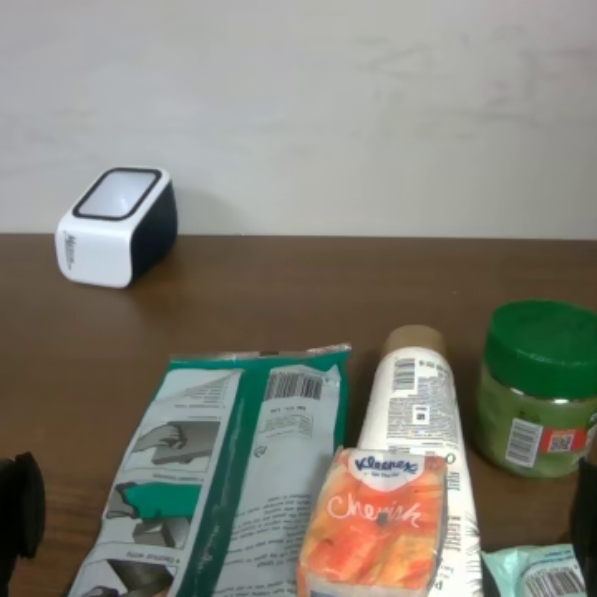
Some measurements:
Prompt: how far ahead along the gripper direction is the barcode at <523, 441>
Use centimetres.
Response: 16.4 centimetres

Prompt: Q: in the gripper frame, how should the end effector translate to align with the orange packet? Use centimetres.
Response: right: 3.7 centimetres and down: 10.7 centimetres

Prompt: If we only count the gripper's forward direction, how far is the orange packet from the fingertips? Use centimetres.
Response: 9.6 centimetres

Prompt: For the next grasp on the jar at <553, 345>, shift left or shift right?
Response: right

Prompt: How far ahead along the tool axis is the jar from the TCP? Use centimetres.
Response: 17.0 centimetres

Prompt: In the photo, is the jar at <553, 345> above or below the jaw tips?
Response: above

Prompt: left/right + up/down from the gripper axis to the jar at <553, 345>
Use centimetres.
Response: right: 13.3 centimetres and down: 6.6 centimetres

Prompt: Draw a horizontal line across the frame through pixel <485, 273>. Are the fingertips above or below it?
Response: below

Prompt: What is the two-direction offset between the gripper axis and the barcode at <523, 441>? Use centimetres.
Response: right: 12.6 centimetres and down: 12.4 centimetres

